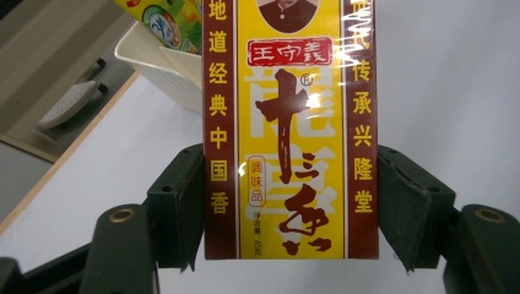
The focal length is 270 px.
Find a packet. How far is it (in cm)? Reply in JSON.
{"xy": [290, 56], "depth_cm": 8.1}
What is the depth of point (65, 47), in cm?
114.0
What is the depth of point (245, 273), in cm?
19.9
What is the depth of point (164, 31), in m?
0.256
